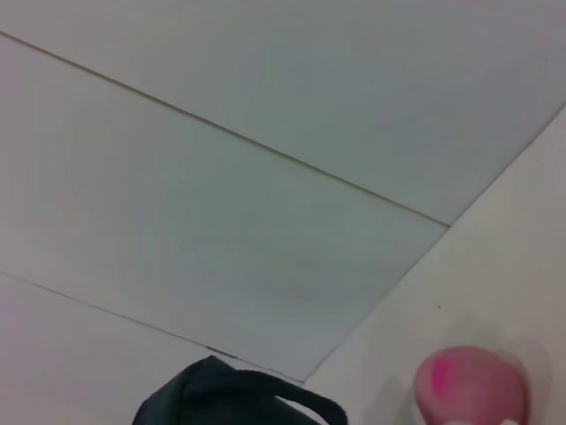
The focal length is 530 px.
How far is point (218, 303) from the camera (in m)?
0.62
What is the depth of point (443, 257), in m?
0.48
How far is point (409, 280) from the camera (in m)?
0.54
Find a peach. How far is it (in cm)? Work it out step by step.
Location: (473, 390)
Endpoints: (414, 385), (526, 385)
Size in the image = 526 − 414 = 112 px
Actual size ≈ 6.0 cm
Distance from the camera = focal length × actual size ÷ size in the image = 530 × 6.0 ÷ 112 = 28.4 cm
